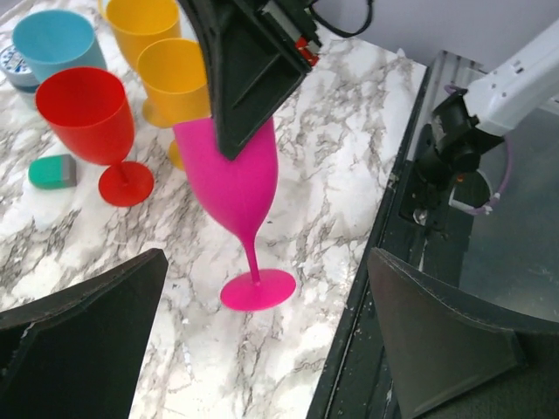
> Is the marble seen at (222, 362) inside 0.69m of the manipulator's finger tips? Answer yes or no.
Yes
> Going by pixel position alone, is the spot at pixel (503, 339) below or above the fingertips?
Below
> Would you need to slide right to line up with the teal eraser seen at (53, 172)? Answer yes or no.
No
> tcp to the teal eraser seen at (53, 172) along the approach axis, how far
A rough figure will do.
Around 0.25m
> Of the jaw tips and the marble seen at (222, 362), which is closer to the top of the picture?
The jaw tips
